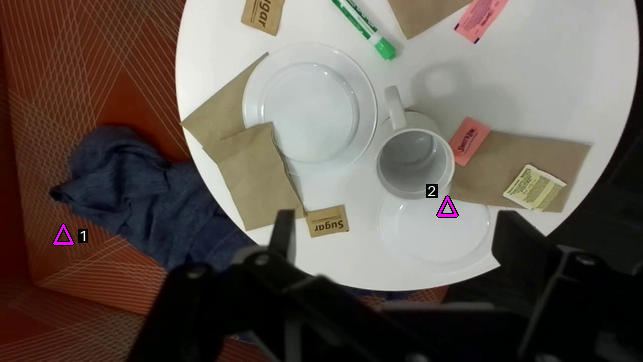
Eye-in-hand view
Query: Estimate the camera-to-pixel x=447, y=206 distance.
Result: 21.5 in
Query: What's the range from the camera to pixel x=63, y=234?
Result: 38.4 in
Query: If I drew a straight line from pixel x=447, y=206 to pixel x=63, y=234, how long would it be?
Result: 38.5 in
